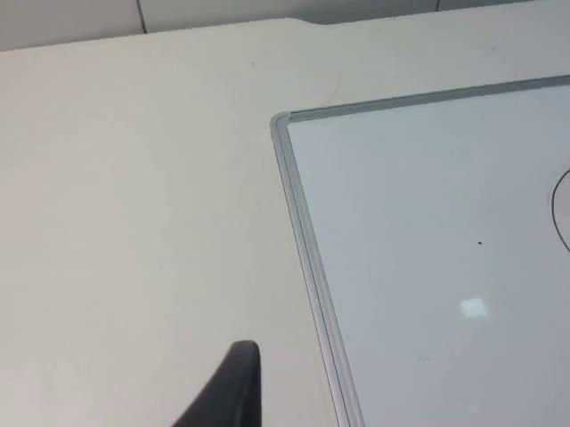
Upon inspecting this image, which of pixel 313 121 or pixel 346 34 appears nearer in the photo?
pixel 313 121

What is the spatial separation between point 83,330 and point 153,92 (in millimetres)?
322

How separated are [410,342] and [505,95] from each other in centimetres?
34.0

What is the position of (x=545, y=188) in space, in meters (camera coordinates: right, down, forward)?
(0.245, -0.034, 0.524)

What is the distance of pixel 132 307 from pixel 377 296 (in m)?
0.204

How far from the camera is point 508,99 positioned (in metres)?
0.617

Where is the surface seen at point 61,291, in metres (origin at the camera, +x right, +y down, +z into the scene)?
(-0.193, 0.058, 0.469)

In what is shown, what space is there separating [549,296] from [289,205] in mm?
237

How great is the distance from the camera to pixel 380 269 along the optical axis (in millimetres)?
475

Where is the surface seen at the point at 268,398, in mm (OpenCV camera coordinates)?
(-14, 129, 404)

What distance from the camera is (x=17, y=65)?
0.704 m

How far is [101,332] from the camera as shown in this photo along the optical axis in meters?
0.442

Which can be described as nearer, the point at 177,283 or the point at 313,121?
the point at 177,283

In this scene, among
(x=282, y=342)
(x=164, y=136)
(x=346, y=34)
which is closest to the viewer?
(x=282, y=342)

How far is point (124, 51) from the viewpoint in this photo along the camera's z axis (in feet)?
2.356

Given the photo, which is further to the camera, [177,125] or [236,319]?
[177,125]

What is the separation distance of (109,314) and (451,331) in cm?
27.7

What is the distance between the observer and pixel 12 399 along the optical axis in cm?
40.8

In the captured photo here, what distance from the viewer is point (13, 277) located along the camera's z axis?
480 millimetres

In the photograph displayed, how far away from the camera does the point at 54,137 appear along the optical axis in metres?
0.603

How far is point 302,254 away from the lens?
0.489m

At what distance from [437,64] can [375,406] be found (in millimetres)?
442

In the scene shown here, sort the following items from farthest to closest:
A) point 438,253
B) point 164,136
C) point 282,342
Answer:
point 164,136, point 438,253, point 282,342
